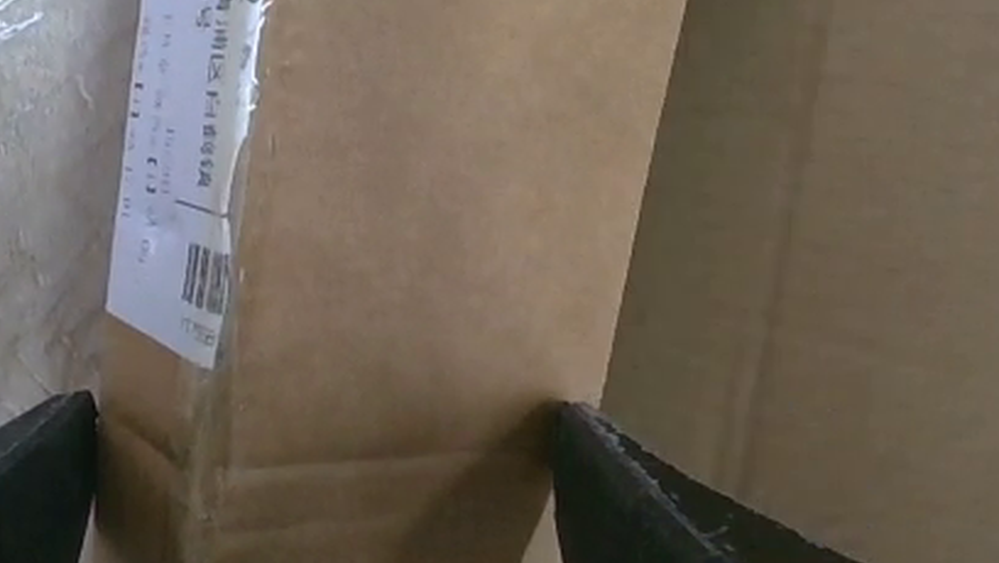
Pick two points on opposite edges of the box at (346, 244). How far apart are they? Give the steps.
Real size ≈ 7.5 cm
Endpoints: (121, 217), (622, 279)
Size in pixels = √((622 − 121)² + (279 − 217)²) = 505 px
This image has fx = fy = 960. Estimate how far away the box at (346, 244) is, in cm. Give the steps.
Distance = focal length × real size / size in pixels = 960 × 7.5 / 505 = 14.3 cm
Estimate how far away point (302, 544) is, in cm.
12.6
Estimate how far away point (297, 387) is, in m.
0.12
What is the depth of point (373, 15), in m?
0.12
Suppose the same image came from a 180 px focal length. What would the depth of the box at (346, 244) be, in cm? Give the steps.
Distance = focal length × real size / size in pixels = 180 × 7.5 / 505 = 2.7 cm
